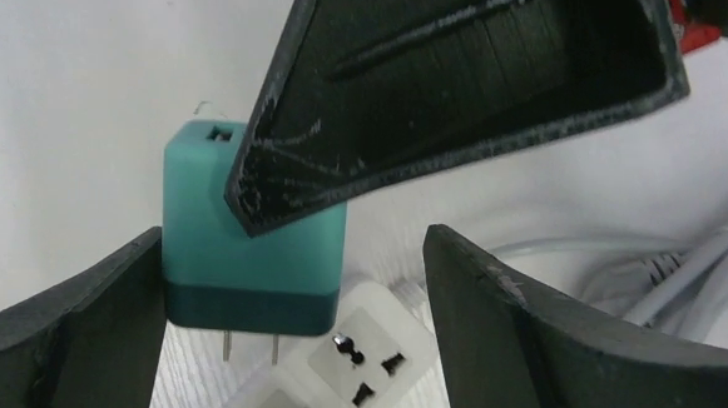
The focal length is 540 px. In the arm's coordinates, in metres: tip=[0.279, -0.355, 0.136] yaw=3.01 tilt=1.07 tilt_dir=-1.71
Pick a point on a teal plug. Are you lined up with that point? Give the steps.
Teal plug: pixel (248, 284)
Where the gripper would land if it went straight down: (299, 238)
Gap right in the image: about -0.013 m
Gap up in the image: about -0.012 m
Image right, in the arm's axes = (cos(yaw), sin(yaw)) = (cos(3.01), sin(3.01)) = (-0.991, 0.131)
Image up, in the arm's axes = (-sin(yaw), cos(yaw)) = (-0.131, -0.991)
Move = gap right * image right + gap up * image up = -0.013 * (-0.991, 0.131) + (-0.012) * (-0.131, -0.991) = (0.014, 0.010) m
Goal = tip + move = (0.279, -0.355) + (0.014, 0.010) = (0.293, -0.345) m
Length of the move = sqrt(0.014^2 + 0.010^2) = 0.017 m
Lined up (within 0.02 m)? 0.017 < 0.02, so yes
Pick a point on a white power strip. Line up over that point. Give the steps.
White power strip: pixel (343, 374)
Where the gripper would land if it went straight down: (299, 238)
Gap right in the image: about 0.020 m
Gap up in the image: about -0.053 m
Image right, in the arm's axes = (cos(yaw), sin(yaw)) = (cos(3.01), sin(3.01)) = (-0.991, 0.131)
Image up, in the arm's axes = (-sin(yaw), cos(yaw)) = (-0.131, -0.991)
Move = gap right * image right + gap up * image up = 0.020 * (-0.991, 0.131) + (-0.053) * (-0.131, -0.991) = (-0.013, 0.055) m
Goal = tip + move = (0.279, -0.355) + (-0.013, 0.055) = (0.266, -0.300) m
Length of the move = sqrt((-0.013)^2 + 0.055^2) = 0.057 m
Already lined up (within 0.02 m)? 0.057 >= 0.02, so no
